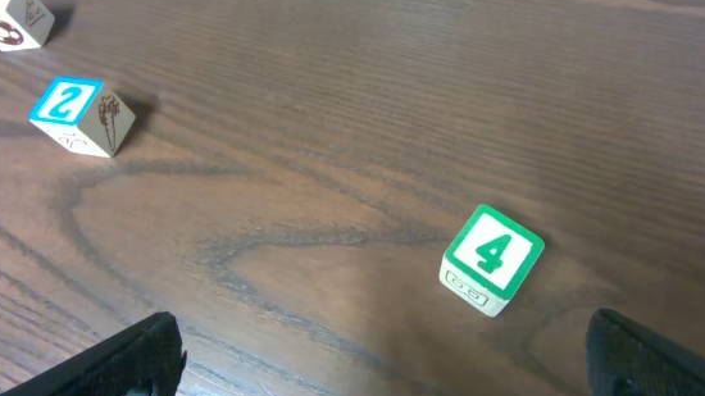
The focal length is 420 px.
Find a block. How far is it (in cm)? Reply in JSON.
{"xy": [492, 251], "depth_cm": 16.0}
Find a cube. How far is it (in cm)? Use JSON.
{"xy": [82, 115], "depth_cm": 20.6}
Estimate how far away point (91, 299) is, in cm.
19.4
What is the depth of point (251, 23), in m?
0.273
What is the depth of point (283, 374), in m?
0.173
